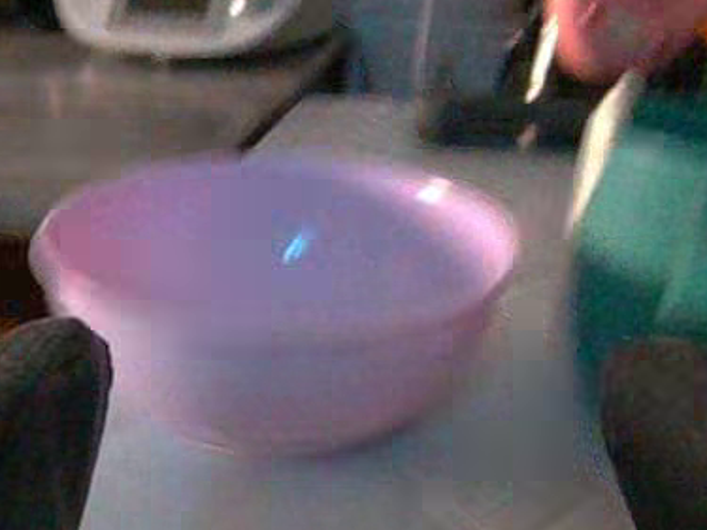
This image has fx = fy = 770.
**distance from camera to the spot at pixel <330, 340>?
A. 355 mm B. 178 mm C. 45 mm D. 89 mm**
B. 178 mm

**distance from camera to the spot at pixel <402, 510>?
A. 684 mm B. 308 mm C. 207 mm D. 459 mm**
C. 207 mm

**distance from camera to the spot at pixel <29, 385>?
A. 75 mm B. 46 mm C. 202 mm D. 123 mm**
A. 75 mm

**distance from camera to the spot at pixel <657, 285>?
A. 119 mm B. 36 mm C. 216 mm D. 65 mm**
C. 216 mm

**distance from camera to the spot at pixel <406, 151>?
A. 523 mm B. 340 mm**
A. 523 mm

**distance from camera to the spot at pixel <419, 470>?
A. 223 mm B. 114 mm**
A. 223 mm

